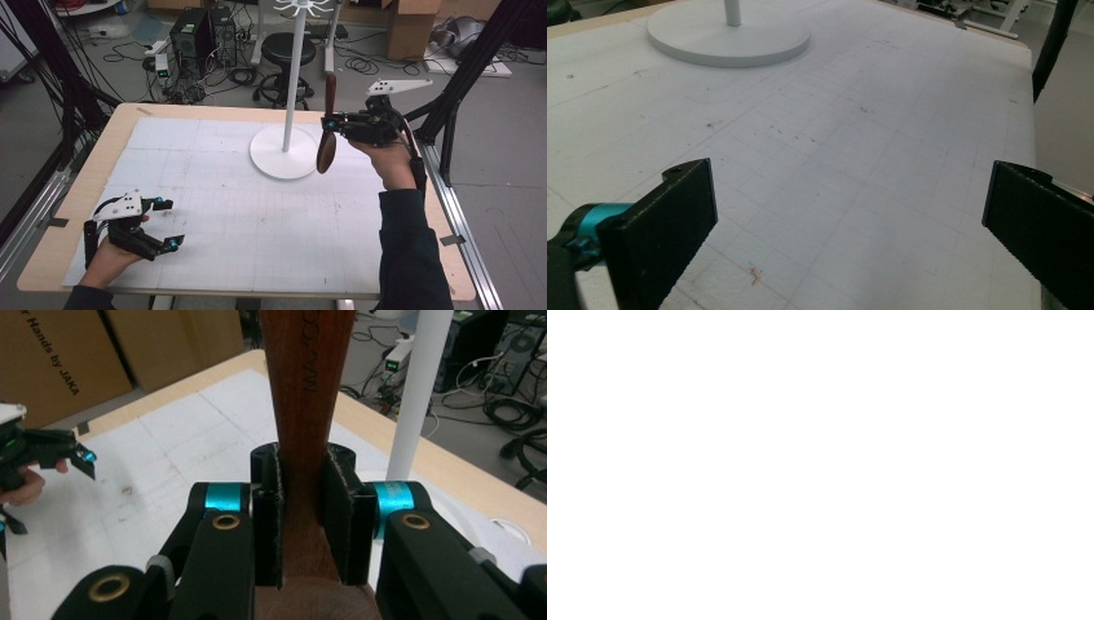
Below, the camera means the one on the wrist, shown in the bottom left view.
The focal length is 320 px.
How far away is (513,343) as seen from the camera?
1.38 meters

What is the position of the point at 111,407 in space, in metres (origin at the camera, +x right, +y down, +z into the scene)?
(-0.942, -0.337, 1.841)

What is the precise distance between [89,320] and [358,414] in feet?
5.47

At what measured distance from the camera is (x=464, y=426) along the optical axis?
1.43m

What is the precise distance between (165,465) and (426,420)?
52.23 inches

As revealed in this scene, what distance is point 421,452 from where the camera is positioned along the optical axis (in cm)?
49.4

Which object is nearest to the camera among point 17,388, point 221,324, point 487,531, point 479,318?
point 487,531

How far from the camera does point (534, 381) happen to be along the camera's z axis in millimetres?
1562

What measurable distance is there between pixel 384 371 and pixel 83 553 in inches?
62.74

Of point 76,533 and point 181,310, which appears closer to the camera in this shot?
point 76,533

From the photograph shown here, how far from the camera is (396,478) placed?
289mm

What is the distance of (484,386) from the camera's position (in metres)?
1.55

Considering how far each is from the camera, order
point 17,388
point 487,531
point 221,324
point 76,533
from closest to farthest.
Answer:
1. point 487,531
2. point 76,533
3. point 17,388
4. point 221,324

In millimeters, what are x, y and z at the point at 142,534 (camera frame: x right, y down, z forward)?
(-172, 92, 422)

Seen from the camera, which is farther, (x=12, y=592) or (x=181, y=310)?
(x=181, y=310)

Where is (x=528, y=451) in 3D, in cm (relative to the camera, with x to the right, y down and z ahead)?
(98.1, -5.2, 125.3)

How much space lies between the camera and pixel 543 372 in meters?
1.60

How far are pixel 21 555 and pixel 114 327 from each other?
1564 mm

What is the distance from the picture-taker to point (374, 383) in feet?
5.72

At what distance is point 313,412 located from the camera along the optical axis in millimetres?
79

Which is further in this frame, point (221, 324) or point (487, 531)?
point (221, 324)

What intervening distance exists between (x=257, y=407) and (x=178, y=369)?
5.082 ft

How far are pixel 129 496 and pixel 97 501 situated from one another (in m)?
0.05
